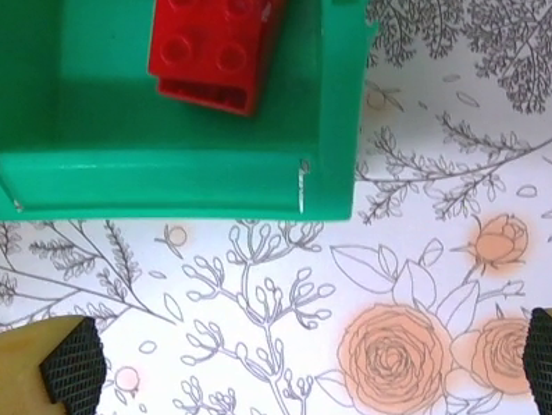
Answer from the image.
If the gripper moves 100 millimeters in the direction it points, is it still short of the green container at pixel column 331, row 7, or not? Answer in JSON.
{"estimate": false}
